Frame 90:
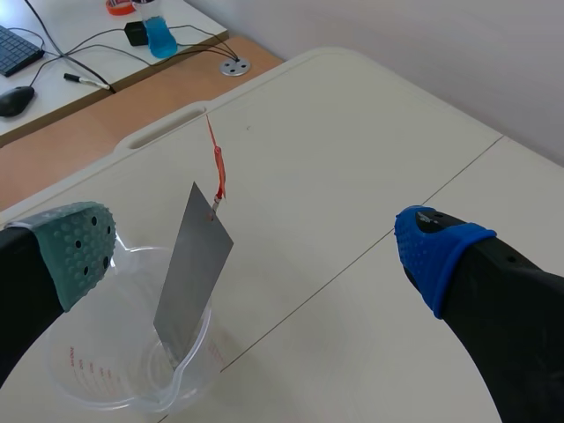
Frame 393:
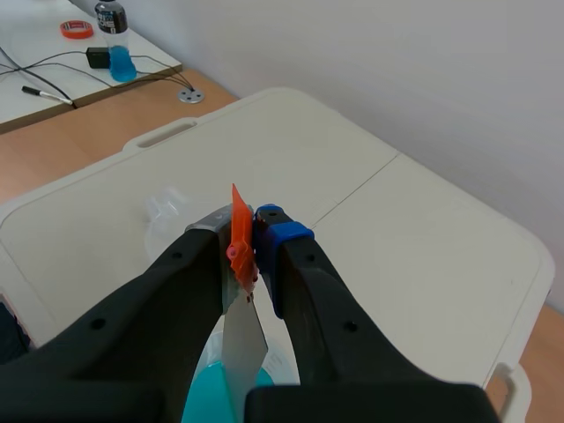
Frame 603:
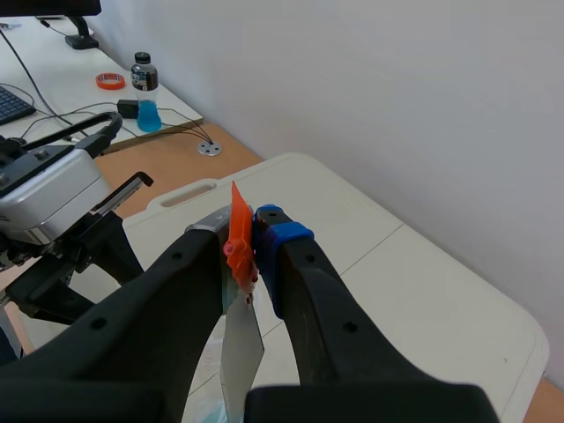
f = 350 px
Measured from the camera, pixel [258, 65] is 89.1 cm away.
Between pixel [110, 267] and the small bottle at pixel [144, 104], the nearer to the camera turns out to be pixel [110, 267].
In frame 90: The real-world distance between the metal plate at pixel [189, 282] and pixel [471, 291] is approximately 15.7 cm.
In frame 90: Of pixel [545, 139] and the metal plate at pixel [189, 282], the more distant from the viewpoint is pixel [545, 139].
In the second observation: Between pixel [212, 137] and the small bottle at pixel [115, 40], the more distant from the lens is the small bottle at pixel [115, 40].
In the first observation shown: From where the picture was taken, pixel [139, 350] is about 26.5 cm away.
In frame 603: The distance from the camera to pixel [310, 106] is 82.6 cm.
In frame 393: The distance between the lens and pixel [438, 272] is 42.9 cm.
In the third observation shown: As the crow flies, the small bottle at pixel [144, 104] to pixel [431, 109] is 77.9 cm.
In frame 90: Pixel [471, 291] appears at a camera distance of 8.2 cm.
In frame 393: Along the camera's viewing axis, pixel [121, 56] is 92.8 cm out.
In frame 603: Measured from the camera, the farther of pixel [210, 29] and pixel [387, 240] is pixel [210, 29].
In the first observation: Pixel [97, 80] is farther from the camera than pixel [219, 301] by 53.3 cm.
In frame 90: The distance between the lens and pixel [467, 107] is 52.7 cm.
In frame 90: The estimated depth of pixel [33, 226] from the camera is 8.1 cm.
